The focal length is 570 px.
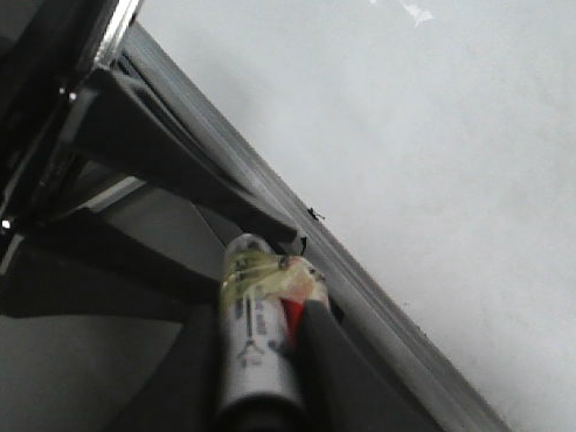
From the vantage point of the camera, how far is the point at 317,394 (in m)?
0.084

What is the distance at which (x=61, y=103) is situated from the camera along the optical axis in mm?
159

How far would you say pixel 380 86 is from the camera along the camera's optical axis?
0.764 feet

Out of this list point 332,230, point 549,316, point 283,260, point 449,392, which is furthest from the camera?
point 332,230

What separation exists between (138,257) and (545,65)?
0.147 meters

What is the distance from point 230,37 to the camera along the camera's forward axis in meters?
0.283

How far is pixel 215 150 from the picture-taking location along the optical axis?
0.946 ft

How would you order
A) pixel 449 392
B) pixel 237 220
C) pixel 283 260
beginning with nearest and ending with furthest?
pixel 283 260
pixel 237 220
pixel 449 392

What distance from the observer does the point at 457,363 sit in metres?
0.222

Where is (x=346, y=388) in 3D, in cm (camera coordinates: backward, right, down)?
(-8.2, 0.8, 2.4)

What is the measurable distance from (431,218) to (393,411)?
6.13 inches

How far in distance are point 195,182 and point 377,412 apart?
0.092 meters

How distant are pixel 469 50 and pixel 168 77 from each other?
16.7 centimetres

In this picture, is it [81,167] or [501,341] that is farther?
[501,341]

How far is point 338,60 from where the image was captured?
244 mm

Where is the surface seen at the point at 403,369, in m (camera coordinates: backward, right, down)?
(-0.231, 0.045, 0.060)

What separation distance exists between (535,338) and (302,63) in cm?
14.5

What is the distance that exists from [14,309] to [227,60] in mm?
166

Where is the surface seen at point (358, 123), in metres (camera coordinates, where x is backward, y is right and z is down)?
(-0.241, 0.029, -0.039)

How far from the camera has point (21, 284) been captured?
163 mm

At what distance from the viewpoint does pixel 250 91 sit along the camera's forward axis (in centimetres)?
27.7

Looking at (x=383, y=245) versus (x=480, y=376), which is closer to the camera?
(x=480, y=376)
